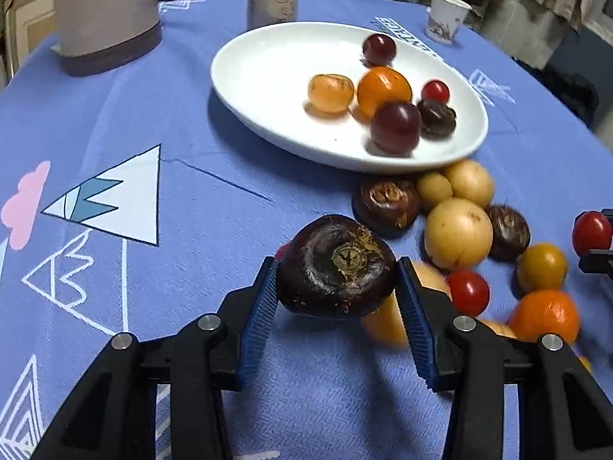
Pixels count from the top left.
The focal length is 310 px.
Seen from the camera, does reaching the dark fruit near column 335, row 271 from its right put the hand between the red tomato near column 592, row 233 and the dark fruit near column 335, row 271?
yes
Exchanging the dark fruit near column 335, row 271 with the red tomato near column 592, row 233, does the red tomato near column 592, row 233 travel toward the image's left or right side?
left
